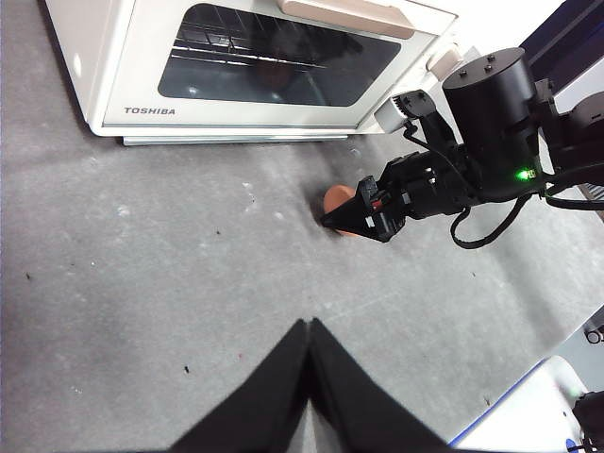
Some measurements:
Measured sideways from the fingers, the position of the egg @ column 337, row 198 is 3 centimetres to the right.
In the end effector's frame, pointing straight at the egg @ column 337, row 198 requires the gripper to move down.
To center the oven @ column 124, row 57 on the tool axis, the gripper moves 12 centimetres to the left and 8 centimetres up.
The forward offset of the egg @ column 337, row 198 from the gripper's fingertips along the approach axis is 33 centimetres.
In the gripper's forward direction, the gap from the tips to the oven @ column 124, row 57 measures 20 centimetres.
